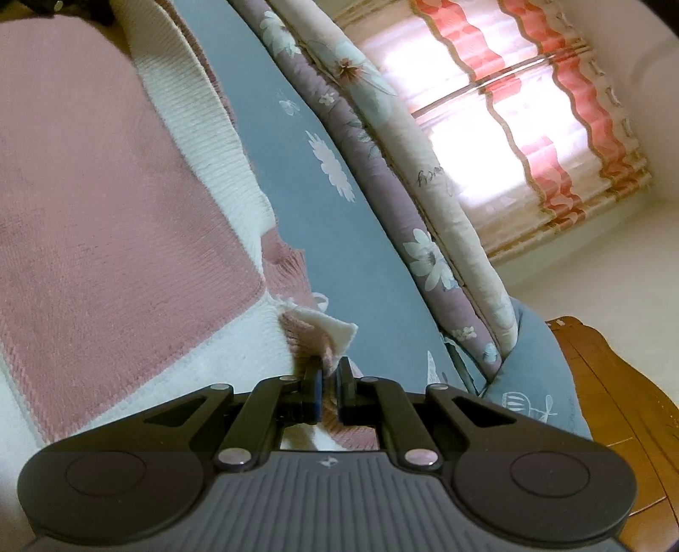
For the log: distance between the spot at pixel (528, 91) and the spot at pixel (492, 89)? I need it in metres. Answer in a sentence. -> Between the spot at pixel (528, 91) and the spot at pixel (492, 89), the distance is 0.286 metres.
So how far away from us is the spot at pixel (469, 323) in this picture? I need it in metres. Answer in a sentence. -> The spot at pixel (469, 323) is at a depth of 0.751 metres.
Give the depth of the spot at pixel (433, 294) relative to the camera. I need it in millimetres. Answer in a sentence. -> The range from the camera to the spot at pixel (433, 294) is 738 millimetres.
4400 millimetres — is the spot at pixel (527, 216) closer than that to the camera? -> yes
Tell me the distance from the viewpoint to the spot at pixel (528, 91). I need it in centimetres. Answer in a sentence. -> The spot at pixel (528, 91) lies at roughly 155.6 centimetres from the camera.
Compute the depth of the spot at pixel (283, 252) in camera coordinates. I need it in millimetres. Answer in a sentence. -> The spot at pixel (283, 252) is at a depth of 229 millimetres.
